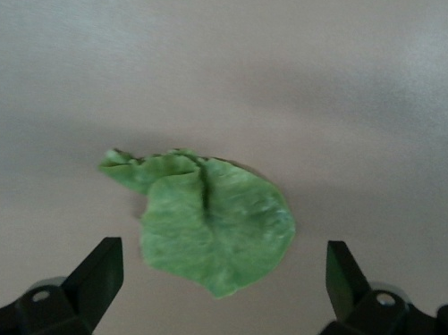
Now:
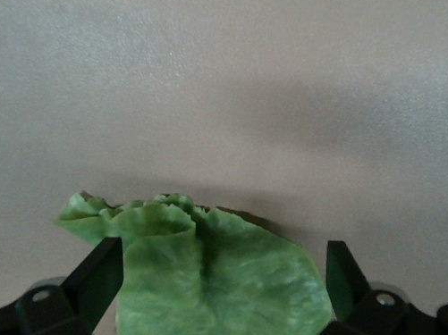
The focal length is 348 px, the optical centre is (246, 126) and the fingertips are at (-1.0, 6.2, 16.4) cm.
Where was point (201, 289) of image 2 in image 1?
[203, 215]
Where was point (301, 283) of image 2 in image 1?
[274, 211]
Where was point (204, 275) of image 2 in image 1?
[205, 206]
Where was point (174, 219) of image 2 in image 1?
[184, 164]
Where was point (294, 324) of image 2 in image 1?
[268, 238]
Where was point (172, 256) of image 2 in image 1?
[182, 191]
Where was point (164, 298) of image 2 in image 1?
[177, 221]
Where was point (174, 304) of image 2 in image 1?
[184, 225]
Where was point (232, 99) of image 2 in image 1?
[224, 79]
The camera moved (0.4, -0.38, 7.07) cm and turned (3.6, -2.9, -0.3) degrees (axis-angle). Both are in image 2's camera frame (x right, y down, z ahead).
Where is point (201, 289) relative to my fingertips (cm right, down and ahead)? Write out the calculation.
Same point in image 1: (203, 215)
Lens distortion: small
With the camera's turn undone = (203, 215) rotated by (-3.6, 2.9, 0.3) degrees = (220, 238)
Disparity in y = 238 − 289 = -51 px
Pixels from centre = 238 − 126 = 112 px
Depth = (focal length × move down − pixels from centre × move ahead) ÷ disparity = (348 × (-0.38) − 112 × 7.07) ÷ (-51) = (-132.24 − 791.84) ÷ (-51) = -924.08 ÷ (-51) = 18.1 cm
Right of the camera = (x − centre x) × depth ÷ focal length = (201 − 246) × 18.1 ÷ 348 = -2.3 cm
Down from the camera = (y − centre y) × depth ÷ focal length = (289 − 126) × 18.1 ÷ 348 = 8.5 cm
From the fingertips = (right, down, depth) − fingertips = (-2.3, 8.5, 18.1) − (-1.0, 6.2, 16.4) = (-1.3, 2.3, 1.7) cm
If I closed now, would that point be between the fingertips? no
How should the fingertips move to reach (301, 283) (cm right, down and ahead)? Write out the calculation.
Same point in image 1: (274, 211)
Lens distortion: small
With the camera's turn undone = (274, 211) rotated by (-3.6, 2.9, 0.3) degrees = (292, 235)
Disparity in y = 235 − 283 = -48 px
Pixels from centre = 235 − 126 = 109 px
Depth = (focal length × move down − pixels from centre × move ahead) ÷ disparity = (348 × (-0.38) − 109 × 7.07) ÷ (-48) = (-132.24 − 770.63) ÷ (-48) = -902.87 ÷ (-48) = 18.8 cm
Right of the camera = (x − centre x) × depth ÷ focal length = (301 − 246) × 18.8 ÷ 348 = 3.0 cm
Down from the camera = (y − centre y) × depth ÷ focal length = (283 − 126) × 18.8 ÷ 348 = 8.5 cm
From the fingertips = (right, down, depth) − fingertips = (3.0, 8.5, 18.8) − (-1.0, 6.2, 16.4) = (4.0, 2.3, 2.4) cm
If I closed now, would that point be between the fingertips? no
